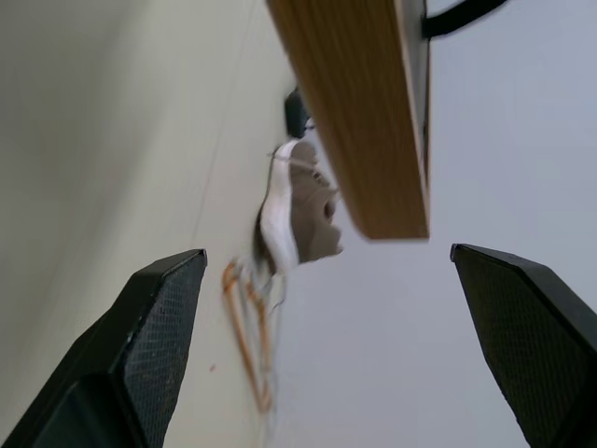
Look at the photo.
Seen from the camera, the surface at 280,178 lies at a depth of 49.2 cm.
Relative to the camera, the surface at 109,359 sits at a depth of 5.8 cm.
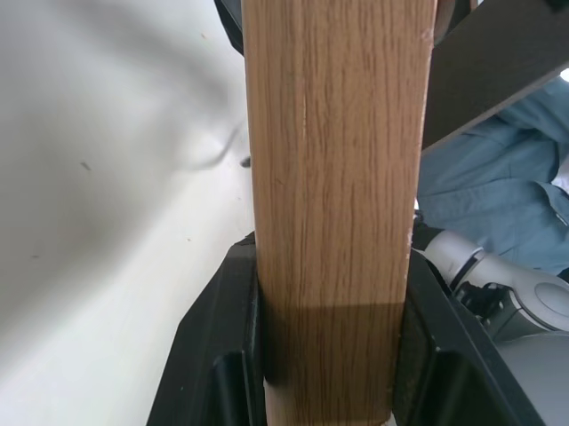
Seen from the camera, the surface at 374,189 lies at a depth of 6.2 cm.
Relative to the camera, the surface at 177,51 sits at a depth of 27.9 cm.
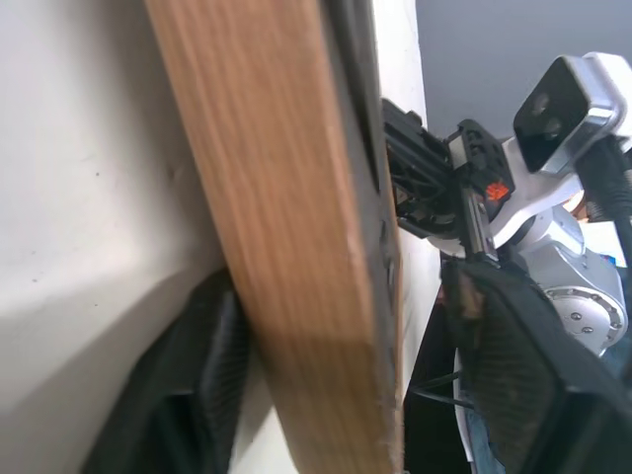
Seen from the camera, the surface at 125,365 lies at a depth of 6.9 cm.
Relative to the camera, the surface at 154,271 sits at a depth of 7.4 cm.
